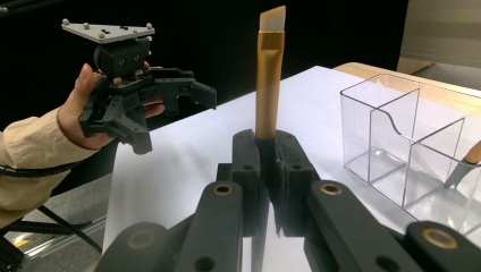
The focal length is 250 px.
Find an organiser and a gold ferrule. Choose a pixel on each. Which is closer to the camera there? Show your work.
Organiser: pixel (411, 120), depth ≈ 24.8 cm
Gold ferrule: pixel (269, 40), depth ≈ 8.0 cm
Comparison: 8.0 < 24.8
Closer to the camera: gold ferrule
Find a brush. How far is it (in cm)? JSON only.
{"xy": [471, 159], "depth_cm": 15.7}
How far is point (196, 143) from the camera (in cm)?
43.9
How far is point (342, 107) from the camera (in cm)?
25.9
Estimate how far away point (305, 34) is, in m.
0.979
